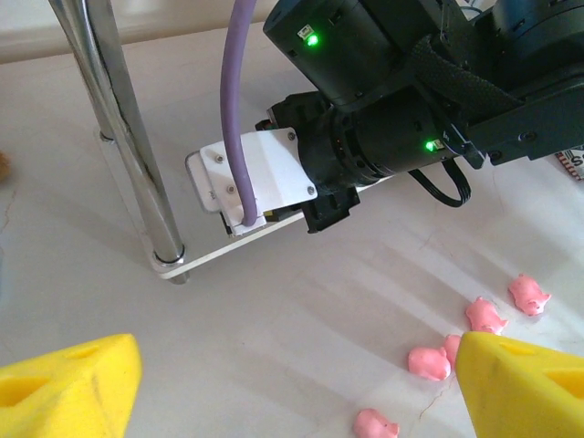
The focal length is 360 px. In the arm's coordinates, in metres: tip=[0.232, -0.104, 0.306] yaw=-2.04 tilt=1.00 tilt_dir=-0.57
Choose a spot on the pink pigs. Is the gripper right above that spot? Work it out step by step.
Pink pigs: pixel (429, 364)
Where the gripper would land: (250, 411)
Error right in the picture ≈ 0.178 m
Error up in the picture ≈ 0.042 m
Picture right, in the arm's axes = (cos(yaw), sin(yaw)) = (cos(-2.04), sin(-2.04)) = (-0.452, -0.892)
Picture up, in the arm's axes = (-sin(yaw), cos(yaw)) = (0.892, -0.452)
Move = error right × picture right + error up × picture up = 0.178 × (-0.452, -0.892) + 0.042 × (0.892, -0.452) = (-0.043, -0.178) m
Goal = tip + move = (0.232, -0.104) + (-0.043, -0.178) = (0.189, -0.282) m
Length of the move = √((-0.043)² + (-0.178)²) = 0.183 m
Lined up (within 0.02 m)? 0.183 ≥ 0.02, so no
